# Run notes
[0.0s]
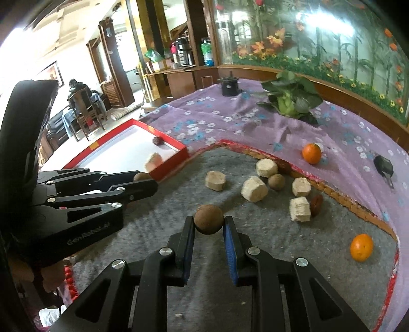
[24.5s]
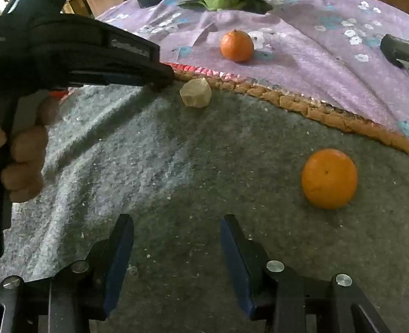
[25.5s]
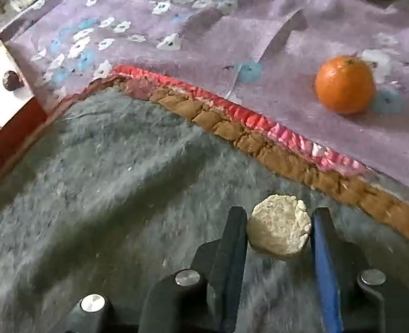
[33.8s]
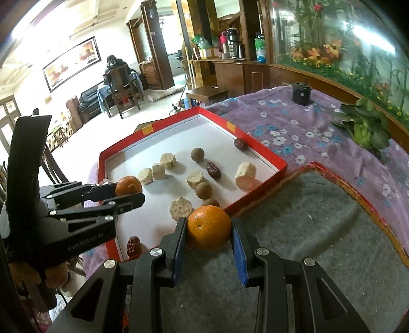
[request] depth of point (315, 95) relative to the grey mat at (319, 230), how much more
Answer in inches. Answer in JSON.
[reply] {"answer_in": 11}
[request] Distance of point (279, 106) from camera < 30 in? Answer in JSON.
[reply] {"answer": true}
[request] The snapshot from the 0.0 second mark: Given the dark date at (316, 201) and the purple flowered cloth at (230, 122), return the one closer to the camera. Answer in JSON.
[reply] {"answer": "dark date"}
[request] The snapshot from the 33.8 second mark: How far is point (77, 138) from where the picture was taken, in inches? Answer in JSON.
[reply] {"answer_in": 98}
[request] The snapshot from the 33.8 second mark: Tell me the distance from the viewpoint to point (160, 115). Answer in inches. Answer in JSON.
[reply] {"answer_in": 85}
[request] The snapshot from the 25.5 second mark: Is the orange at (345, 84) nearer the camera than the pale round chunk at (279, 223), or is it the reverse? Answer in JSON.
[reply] {"answer": "pale round chunk"}
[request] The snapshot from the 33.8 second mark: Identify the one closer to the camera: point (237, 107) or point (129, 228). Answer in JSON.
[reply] {"answer": "point (129, 228)"}
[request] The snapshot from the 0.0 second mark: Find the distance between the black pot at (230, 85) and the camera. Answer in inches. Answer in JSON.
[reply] {"answer_in": 17}
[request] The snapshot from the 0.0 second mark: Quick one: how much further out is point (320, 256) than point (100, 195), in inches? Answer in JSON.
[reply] {"answer_in": 1}
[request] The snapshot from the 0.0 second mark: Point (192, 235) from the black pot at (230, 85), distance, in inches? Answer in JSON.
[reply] {"answer_in": 20}
